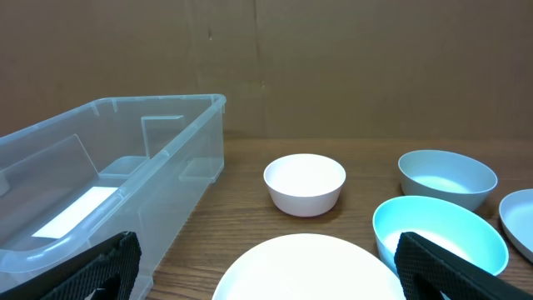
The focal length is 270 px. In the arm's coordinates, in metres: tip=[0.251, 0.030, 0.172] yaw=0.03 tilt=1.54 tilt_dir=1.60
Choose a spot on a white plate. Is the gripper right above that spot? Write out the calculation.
White plate: at (304, 266)
Spot straight below the gripper: below the image
Error right in the image ≈ 0.032 m
Error up in the image ≈ 0.139 m
Image right, in the arm's axes = (cos(yaw), sin(yaw)) = (cos(0.03), sin(0.03)) = (1.000, 0.030)
Image up, in the arm's axes = (-sin(yaw), cos(yaw)) = (-0.030, 1.000)
Move = error right × image right + error up × image up = 0.032 × (1.000, 0.030) + 0.139 × (-0.030, 1.000) = (0.028, 0.140) m
Target = tip + move = (0.251, 0.030) + (0.028, 0.140) = (0.279, 0.170) m
Distance to move = √(0.028² + 0.140²) = 0.143 m
Lined up (within 0.02 m)? 0.143 ≥ 0.02, so no
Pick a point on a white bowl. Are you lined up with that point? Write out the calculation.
White bowl: at (304, 177)
Spot straight below the gripper: below the image
Error right in the image ≈ 0.053 m
Error up in the image ≈ 0.309 m
Image right, in the arm's axes = (cos(yaw), sin(yaw)) = (cos(0.03), sin(0.03)) = (1.000, 0.030)
Image up, in the arm's axes = (-sin(yaw), cos(yaw)) = (-0.030, 1.000)
Move = error right × image right + error up × image up = 0.053 × (1.000, 0.030) + 0.309 × (-0.030, 1.000) = (0.044, 0.311) m
Target = tip + move = (0.251, 0.030) + (0.044, 0.311) = (0.295, 0.341) m
Distance to move = √(0.044² + 0.311²) = 0.314 m
Lined up (within 0.02 m)? 0.314 ≥ 0.02, so no
